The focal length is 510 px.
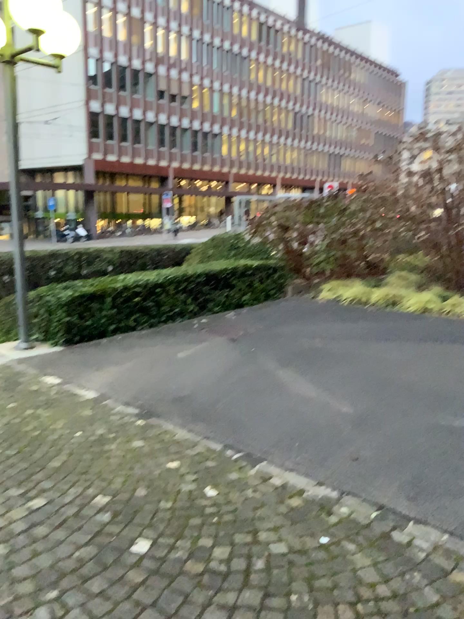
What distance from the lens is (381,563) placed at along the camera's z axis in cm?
228

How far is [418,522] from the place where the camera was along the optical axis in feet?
8.52

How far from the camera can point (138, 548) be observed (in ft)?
7.76

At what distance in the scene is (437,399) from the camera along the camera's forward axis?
14.3ft

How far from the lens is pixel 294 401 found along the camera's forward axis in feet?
14.0

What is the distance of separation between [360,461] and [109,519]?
157cm

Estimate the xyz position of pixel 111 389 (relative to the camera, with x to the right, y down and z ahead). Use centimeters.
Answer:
(-105, 76, 451)

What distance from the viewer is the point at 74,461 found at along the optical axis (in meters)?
3.22

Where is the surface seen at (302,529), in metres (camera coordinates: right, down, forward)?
(0.35, 1.11, 2.52)

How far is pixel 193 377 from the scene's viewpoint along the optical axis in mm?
4855

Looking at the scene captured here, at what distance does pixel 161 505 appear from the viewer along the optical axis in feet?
8.93

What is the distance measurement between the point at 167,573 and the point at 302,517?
77 centimetres

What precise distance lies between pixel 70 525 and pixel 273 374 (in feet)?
8.86

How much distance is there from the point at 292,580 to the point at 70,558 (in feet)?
3.25

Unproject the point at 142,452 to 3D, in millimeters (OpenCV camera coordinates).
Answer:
(-575, 972, 3342)

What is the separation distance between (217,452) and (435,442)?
148cm

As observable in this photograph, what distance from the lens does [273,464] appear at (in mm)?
3193
